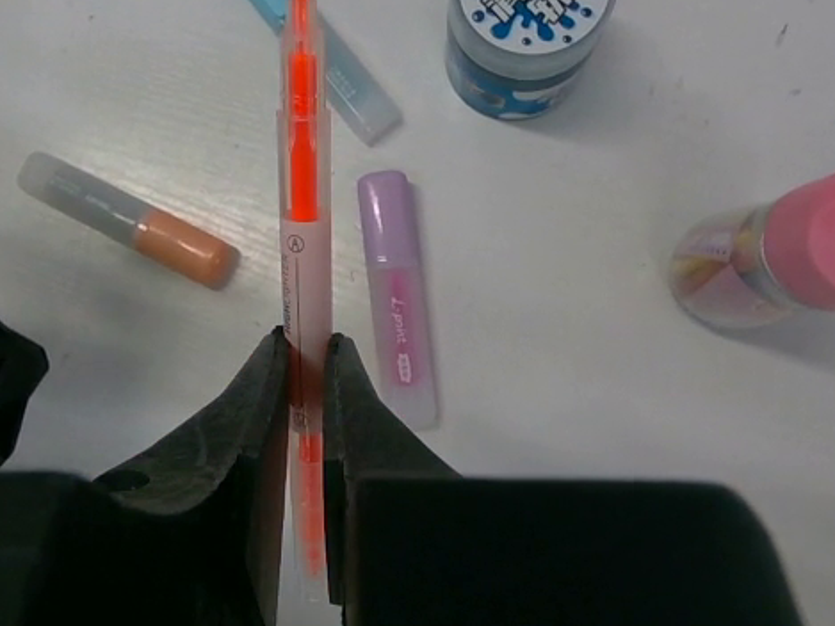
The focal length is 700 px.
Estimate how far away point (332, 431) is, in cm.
9.3
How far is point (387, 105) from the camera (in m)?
0.335
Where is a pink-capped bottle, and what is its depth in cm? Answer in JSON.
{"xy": [793, 248], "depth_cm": 20.7}
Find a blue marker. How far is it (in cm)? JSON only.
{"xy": [360, 89], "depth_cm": 33.4}
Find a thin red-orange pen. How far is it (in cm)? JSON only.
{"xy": [299, 162], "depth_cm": 13.4}
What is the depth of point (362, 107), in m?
0.335
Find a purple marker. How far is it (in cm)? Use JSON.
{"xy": [396, 296], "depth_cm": 31.6}
